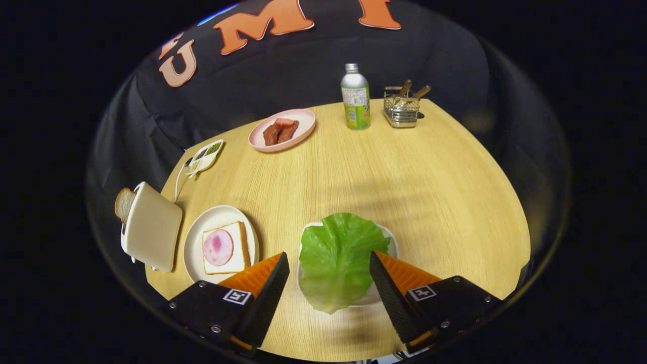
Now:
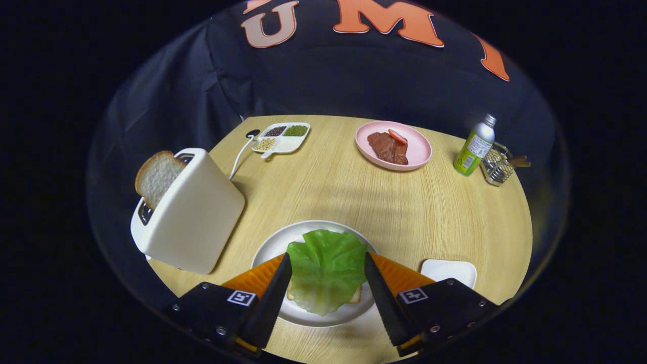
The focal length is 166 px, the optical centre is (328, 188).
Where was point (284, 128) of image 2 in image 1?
[206, 149]
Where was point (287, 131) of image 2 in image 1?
[208, 150]
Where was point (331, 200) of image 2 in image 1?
[231, 192]
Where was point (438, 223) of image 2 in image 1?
[322, 183]
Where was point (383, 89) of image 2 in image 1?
[275, 86]
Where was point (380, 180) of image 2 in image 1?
[267, 163]
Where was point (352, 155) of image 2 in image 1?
[250, 152]
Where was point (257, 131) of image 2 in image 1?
[191, 158]
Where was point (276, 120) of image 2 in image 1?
[204, 144]
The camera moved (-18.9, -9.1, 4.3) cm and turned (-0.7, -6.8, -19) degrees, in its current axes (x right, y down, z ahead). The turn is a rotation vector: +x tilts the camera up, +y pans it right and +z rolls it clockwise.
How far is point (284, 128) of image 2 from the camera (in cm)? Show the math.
Match in image 1: (206, 149)
Lens distortion: too large to triangulate
Depth ≈ 51.8 cm
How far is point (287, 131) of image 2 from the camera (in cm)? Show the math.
Match in image 1: (208, 150)
Lens distortion: too large to triangulate
Depth ≈ 50.7 cm
